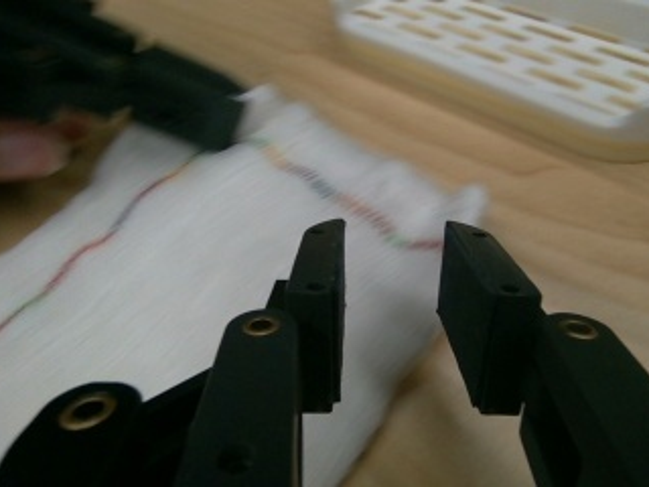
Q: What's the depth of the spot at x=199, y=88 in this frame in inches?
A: about 6.4 in
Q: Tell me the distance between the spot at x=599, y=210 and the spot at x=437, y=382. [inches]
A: about 3.2 in
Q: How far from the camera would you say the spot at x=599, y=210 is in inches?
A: about 5.6 in
